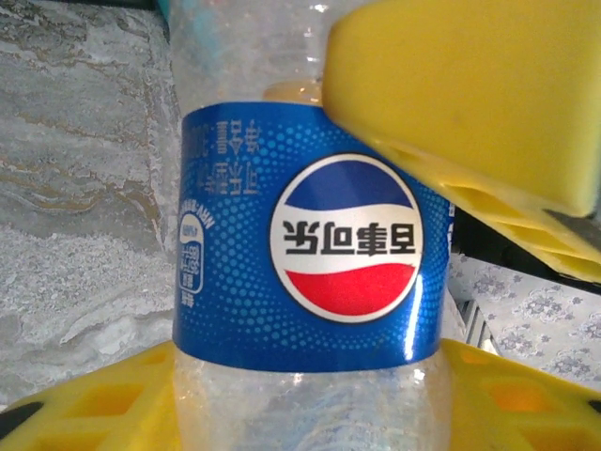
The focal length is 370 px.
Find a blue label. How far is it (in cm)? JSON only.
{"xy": [314, 251], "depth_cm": 6.3}
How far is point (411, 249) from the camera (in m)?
0.067
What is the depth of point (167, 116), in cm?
28.2
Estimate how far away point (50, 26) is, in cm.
23.5
